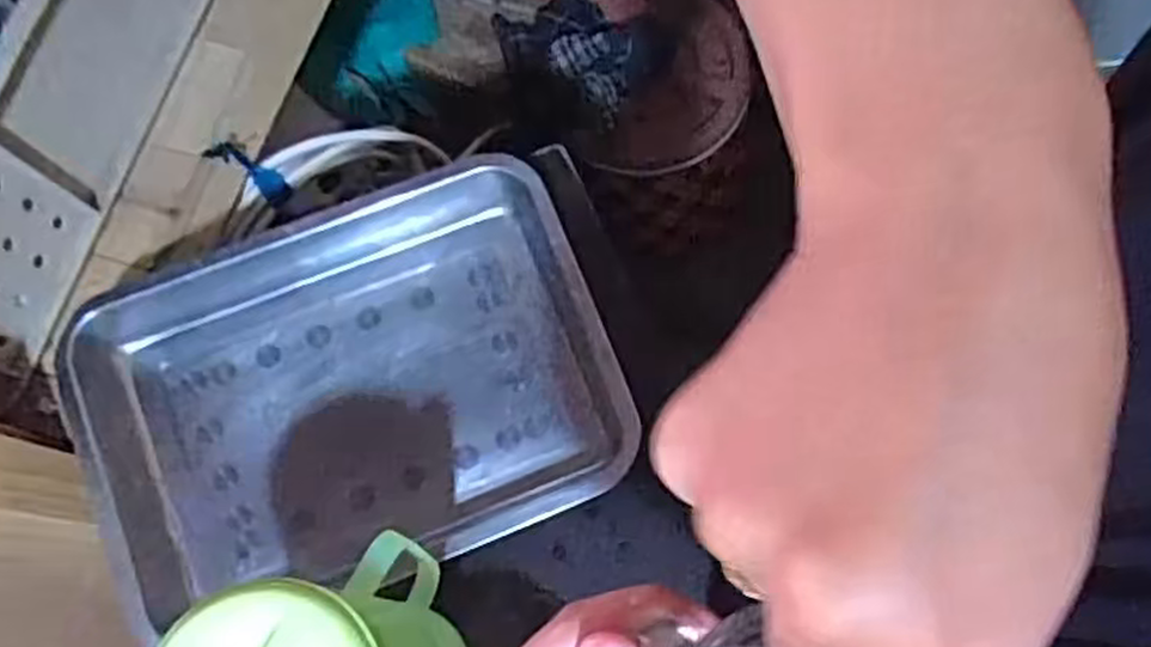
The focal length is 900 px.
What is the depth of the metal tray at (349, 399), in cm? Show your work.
Endpoints: (91, 496), (600, 313)
True size ≈ 36.8 cm
Size in the image = √((600 − 91)² + (496 − 313)²) = 541 px
Distance = focal length × true size ÷ size in the image = 900 × 36.8 ÷ 541 = 61.2 cm
